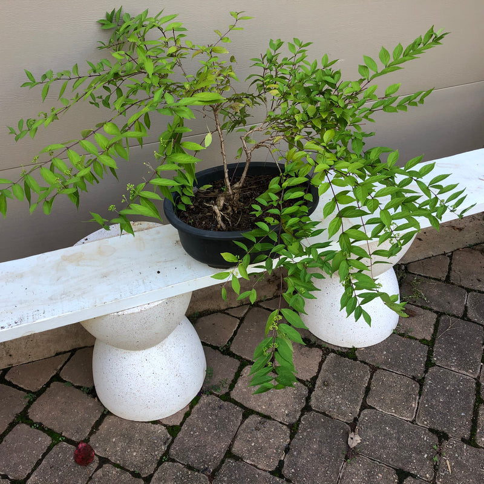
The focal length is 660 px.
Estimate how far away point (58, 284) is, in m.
1.41
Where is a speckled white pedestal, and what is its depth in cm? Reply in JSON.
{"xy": [145, 355], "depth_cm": 152.7}
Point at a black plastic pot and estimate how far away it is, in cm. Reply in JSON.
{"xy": [215, 239], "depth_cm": 129.1}
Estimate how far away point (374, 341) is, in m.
1.73
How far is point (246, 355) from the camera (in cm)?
174.6
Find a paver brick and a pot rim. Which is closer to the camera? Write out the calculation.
Paver brick: pixel (130, 443), depth ~ 155.5 cm
Pot rim: pixel (212, 233), depth ~ 129.5 cm
Comparison: 129.5 < 155.5
Closer: pot rim
